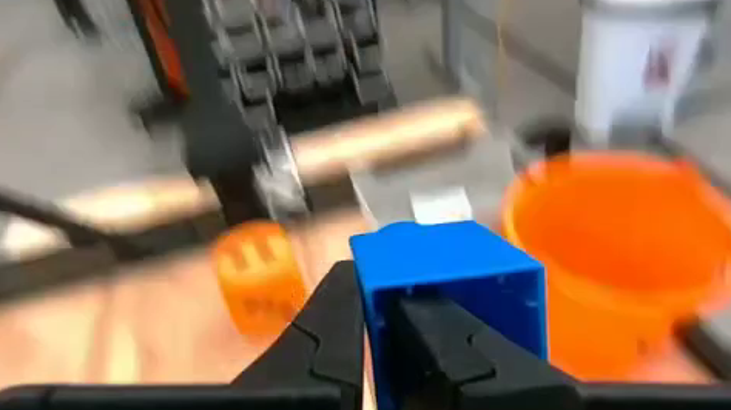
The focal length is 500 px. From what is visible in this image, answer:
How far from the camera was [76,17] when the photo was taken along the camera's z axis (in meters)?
3.533

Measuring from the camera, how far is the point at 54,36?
3.872m

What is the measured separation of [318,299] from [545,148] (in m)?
0.592

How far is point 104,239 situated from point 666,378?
0.593 metres

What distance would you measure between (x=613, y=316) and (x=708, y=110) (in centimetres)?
224.1

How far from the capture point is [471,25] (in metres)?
3.155

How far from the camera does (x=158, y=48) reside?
239.0cm

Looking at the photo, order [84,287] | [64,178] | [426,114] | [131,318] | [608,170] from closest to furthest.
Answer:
[608,170] → [131,318] → [84,287] → [426,114] → [64,178]

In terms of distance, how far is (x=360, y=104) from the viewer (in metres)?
2.306

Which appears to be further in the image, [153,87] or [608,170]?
[153,87]

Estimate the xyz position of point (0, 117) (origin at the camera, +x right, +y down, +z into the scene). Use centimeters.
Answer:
(-223.9, -53.5, 282.3)

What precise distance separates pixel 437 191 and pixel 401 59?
2370 mm

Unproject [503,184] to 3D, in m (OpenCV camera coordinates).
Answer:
(0.166, -0.026, 0.625)

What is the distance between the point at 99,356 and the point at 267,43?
177.6 centimetres

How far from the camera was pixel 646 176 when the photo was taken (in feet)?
1.445

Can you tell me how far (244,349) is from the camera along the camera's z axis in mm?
502

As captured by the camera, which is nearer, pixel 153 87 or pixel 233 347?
pixel 233 347

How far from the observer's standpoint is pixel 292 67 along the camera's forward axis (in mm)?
2151

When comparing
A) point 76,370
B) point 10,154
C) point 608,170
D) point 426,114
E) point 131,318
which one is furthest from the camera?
point 10,154

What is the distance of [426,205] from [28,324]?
19.58 inches

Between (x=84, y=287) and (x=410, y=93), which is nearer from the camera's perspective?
(x=84, y=287)

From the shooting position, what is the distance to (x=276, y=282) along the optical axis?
18.80 inches

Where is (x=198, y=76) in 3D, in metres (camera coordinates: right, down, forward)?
(-0.188, -0.144, 0.539)
